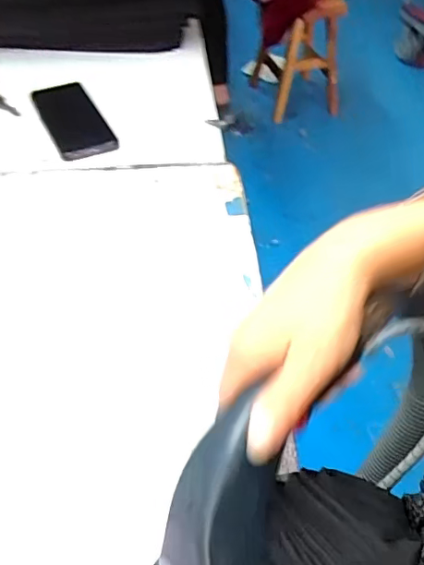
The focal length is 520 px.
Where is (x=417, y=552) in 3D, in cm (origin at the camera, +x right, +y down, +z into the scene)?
(11.7, 15.4, 28.0)

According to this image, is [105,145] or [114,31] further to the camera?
[114,31]

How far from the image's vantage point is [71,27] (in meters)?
0.85

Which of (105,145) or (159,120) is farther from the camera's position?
(159,120)

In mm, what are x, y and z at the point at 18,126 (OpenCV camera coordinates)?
(-254, -203, 725)

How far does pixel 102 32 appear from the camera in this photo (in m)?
0.87

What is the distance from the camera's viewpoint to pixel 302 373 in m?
0.28

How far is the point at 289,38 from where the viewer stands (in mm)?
2349

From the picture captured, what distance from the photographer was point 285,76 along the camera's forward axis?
2.41 meters

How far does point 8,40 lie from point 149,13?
8.85 inches

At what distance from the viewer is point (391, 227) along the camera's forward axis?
30.9cm

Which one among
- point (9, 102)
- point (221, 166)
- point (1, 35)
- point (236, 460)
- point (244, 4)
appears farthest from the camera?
point (244, 4)

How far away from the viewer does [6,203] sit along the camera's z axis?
649 millimetres

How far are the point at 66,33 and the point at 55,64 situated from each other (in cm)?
5.0

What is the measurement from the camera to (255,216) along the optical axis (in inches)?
78.26

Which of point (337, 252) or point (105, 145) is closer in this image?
point (337, 252)

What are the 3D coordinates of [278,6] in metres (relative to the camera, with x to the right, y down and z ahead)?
(0.267, -1.080, 2.179)

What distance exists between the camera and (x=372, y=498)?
34.3cm

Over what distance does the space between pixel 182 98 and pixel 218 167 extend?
1.314 ft

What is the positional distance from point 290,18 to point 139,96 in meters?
1.51

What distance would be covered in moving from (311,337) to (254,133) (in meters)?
2.33

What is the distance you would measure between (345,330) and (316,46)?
92.83 inches

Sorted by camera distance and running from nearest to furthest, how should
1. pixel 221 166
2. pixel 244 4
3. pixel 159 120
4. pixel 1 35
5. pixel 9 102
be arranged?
pixel 221 166, pixel 9 102, pixel 1 35, pixel 159 120, pixel 244 4
